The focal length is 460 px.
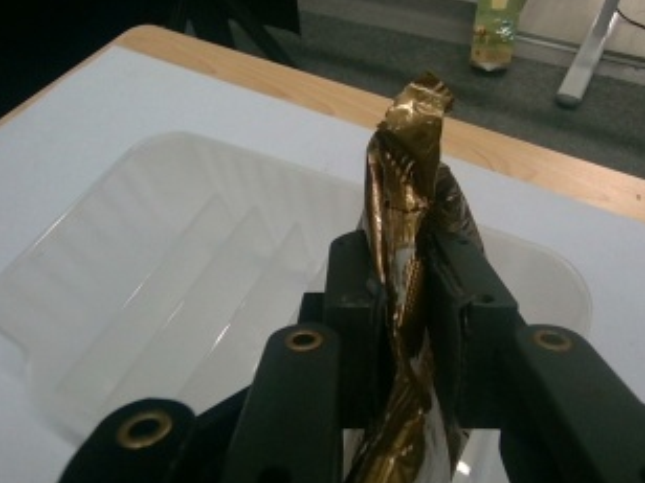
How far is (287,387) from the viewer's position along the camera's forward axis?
2.47 inches

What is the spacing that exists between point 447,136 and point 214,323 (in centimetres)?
24.9

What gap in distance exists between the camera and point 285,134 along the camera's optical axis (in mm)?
378

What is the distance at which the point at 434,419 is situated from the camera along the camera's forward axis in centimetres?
8.6

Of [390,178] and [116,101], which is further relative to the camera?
[116,101]

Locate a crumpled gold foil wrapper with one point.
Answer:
(409,149)

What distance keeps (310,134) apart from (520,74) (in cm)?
128.6

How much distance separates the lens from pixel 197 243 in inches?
10.17

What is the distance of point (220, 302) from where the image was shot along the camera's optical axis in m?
0.246

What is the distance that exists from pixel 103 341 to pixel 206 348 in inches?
1.84

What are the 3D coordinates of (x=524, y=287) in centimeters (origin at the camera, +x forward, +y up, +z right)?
(19.6, -2.1, 9.0)

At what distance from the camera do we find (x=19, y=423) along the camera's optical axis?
0.265 metres

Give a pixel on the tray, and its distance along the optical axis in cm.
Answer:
[126,295], 24.8 cm

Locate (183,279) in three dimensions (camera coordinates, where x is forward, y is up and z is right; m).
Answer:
(0.247, -0.020, -0.073)

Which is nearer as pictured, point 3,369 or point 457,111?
point 3,369

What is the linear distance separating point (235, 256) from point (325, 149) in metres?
0.146

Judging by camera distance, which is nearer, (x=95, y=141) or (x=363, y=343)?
(x=363, y=343)

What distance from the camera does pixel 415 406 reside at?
8.4 cm

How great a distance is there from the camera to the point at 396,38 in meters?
1.577
